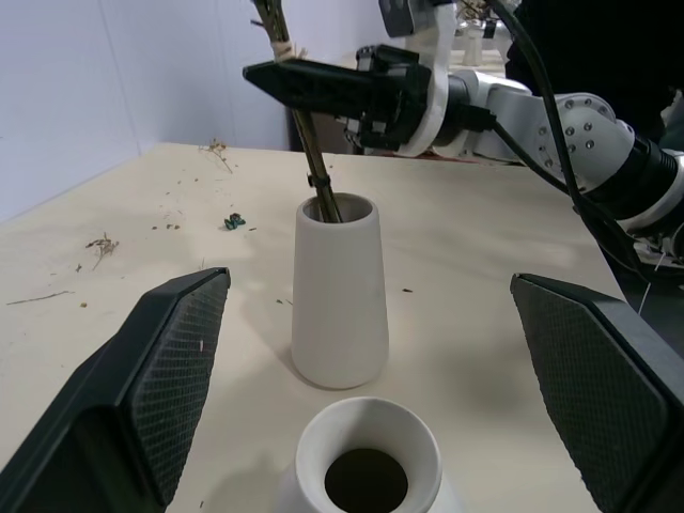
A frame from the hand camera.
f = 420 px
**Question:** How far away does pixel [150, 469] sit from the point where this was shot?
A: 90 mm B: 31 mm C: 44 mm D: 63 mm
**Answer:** D

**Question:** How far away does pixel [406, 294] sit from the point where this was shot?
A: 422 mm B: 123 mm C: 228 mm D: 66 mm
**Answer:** A

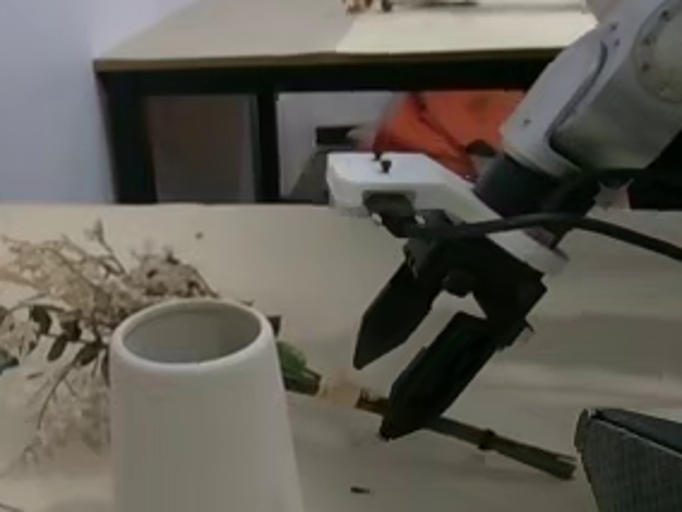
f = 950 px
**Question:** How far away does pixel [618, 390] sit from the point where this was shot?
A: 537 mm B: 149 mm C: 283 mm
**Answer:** A

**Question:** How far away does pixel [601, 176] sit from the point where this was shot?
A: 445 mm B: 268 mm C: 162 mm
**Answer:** A

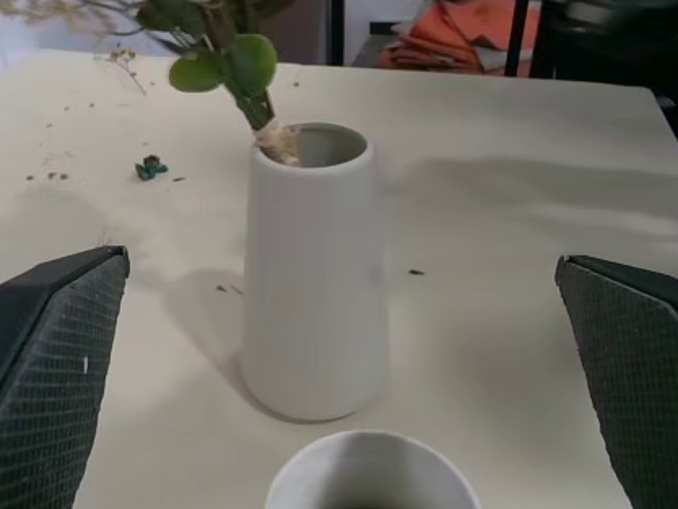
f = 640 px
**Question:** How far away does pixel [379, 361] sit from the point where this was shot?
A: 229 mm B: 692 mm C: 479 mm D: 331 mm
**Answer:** D

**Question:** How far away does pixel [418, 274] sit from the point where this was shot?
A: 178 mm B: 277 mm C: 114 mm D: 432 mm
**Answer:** D

